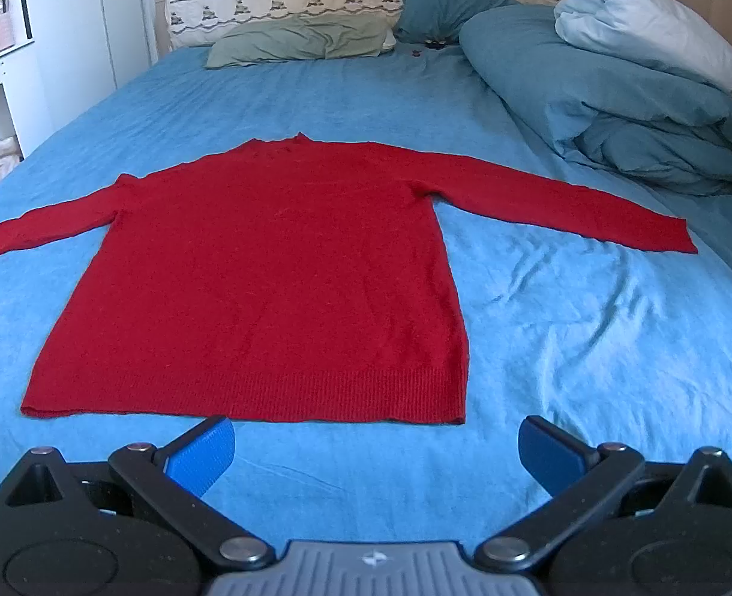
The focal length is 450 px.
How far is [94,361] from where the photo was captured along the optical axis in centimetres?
39.2

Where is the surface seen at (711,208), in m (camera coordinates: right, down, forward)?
(0.640, -0.179, 0.638)

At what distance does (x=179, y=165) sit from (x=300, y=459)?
0.627m

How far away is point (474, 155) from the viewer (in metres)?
0.769

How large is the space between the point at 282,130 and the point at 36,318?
61.7 cm

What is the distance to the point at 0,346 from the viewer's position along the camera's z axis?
1.345 ft

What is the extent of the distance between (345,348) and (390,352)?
0.137ft

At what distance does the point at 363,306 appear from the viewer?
1.483 feet

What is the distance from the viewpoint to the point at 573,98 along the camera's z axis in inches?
25.79

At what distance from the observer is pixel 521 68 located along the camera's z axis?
815 mm

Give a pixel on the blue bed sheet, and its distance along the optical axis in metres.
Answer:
(595, 328), 0.433 metres

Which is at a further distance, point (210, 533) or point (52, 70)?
point (52, 70)

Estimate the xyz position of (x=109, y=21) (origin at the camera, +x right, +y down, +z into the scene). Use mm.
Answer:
(-1070, -1173, 1377)

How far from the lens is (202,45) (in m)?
1.627

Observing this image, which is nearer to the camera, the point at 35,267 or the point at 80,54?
the point at 35,267

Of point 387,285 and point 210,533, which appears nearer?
point 210,533

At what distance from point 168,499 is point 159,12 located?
2.243m

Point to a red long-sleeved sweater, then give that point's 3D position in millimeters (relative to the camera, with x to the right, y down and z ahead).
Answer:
[271,280], at (-100, -19, 469)

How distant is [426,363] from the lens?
1.296 ft
